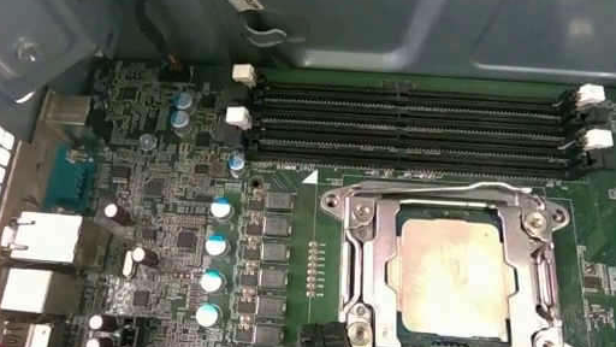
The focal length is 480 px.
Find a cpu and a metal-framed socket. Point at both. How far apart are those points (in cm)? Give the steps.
Cpu: at (449, 276), depth ~ 18.1 cm
Metal-framed socket: at (452, 207), depth ~ 19.4 cm
Difference across the image ~ 2.5 cm
Depth difference = 19.4 - 18.1 = 1.3 cm
Distance = sqrt(difference across the image**2 + depth difference**2) = sqrt(2.5**2 + 1.3**2) = 2.8 cm
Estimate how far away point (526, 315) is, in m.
0.177
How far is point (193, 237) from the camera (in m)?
0.194
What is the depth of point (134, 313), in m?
0.185
